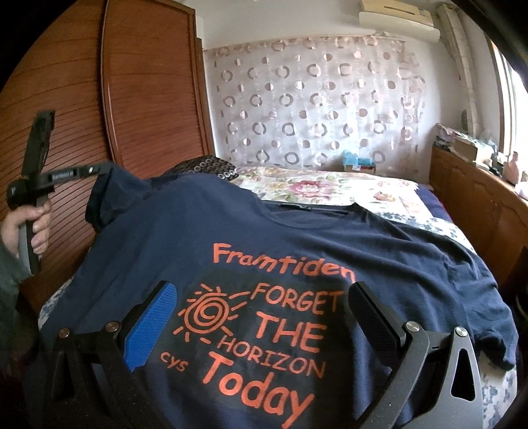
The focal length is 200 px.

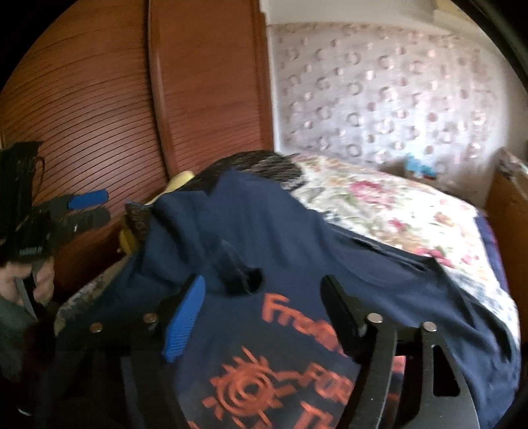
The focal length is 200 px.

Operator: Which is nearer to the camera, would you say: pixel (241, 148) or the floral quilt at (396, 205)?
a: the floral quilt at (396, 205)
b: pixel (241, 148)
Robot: a
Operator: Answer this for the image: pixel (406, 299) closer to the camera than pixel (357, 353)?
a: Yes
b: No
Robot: b
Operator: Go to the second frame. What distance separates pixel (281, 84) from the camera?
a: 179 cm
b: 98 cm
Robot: a
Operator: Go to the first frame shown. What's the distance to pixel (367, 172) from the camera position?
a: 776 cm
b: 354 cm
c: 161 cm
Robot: c
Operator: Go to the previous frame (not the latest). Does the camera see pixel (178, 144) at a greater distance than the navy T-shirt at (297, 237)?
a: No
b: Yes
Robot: b
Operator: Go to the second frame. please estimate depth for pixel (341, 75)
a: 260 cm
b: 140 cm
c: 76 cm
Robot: b
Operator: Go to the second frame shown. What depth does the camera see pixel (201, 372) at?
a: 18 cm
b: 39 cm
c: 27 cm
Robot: a
